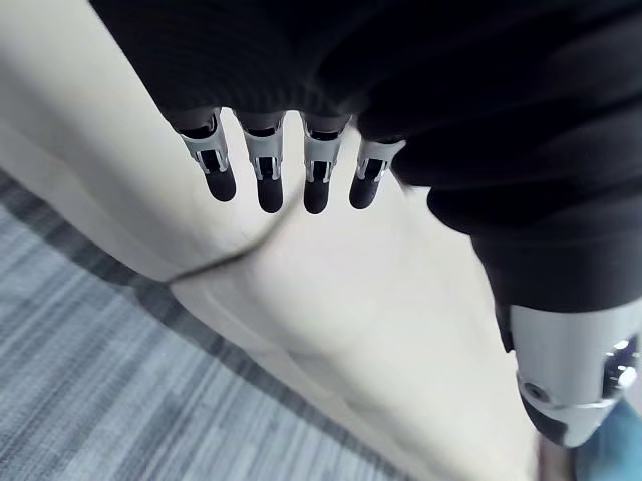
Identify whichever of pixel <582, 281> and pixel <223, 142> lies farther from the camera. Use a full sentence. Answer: Between pixel <223, 142> and pixel <582, 281>, the one that lies farther from the camera is pixel <223, 142>.
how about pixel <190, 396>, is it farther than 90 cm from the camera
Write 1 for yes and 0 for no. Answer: 0
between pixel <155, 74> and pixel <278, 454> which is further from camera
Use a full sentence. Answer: Depth comparison of pixel <155, 74> and pixel <278, 454>: the farther is pixel <278, 454>.
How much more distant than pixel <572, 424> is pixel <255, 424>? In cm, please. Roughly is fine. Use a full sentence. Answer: With pixel <572, 424> set to zero depth, pixel <255, 424> sits at 57 cm.
